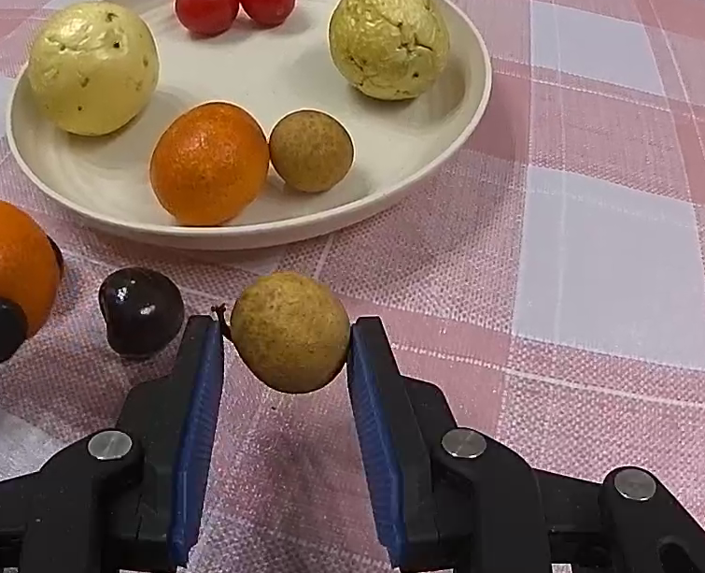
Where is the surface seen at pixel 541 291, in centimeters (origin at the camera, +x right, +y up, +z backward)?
(6.2, -0.3, -18.0)

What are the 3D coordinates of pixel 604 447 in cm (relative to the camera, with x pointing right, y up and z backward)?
(7.2, -4.8, -14.9)

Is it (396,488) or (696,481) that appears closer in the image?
(396,488)

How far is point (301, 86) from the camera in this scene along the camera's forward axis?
238 millimetres

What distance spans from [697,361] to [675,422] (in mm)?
24

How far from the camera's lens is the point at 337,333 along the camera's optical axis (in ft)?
0.40

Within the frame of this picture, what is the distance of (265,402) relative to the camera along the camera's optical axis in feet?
0.52

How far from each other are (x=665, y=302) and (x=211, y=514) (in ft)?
0.51

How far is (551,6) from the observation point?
29.5cm

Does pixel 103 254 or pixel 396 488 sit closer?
pixel 396 488

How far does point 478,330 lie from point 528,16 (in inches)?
8.13

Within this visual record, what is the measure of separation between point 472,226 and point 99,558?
0.16 meters

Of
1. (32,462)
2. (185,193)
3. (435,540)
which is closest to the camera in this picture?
(435,540)

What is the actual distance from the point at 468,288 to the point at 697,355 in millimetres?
84

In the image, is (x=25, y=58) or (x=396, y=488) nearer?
(x=396, y=488)

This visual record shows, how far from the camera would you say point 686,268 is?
0.18 m

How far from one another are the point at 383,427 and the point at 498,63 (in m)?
0.22

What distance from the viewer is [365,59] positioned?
20.3 cm

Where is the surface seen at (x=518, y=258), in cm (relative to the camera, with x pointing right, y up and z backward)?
(5.6, 0.8, -18.7)

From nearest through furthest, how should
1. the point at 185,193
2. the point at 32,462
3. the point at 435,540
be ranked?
the point at 435,540
the point at 32,462
the point at 185,193

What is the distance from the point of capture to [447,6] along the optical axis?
0.774 ft

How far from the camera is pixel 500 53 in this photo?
260 millimetres

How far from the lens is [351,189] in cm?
20.1
